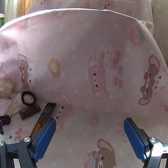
> Along the viewing direction, how far away is the sachet at (43, 115)? Reply in plain English.
Around 19.0 centimetres.
> Is it the spot at (138, 72) or the spot at (66, 158) that's farther from the camera? Reply in plain English.
The spot at (138, 72) lies farther out.
> what's the real distance the pink bear-print pillow at (81, 54) to the sachet at (43, 115)
Reply in plain English.
~13.8 centimetres
> Measure the spot at (72, 166) to the spot at (76, 143), straight line. Reply in plain English.
Just about 4.3 centimetres.
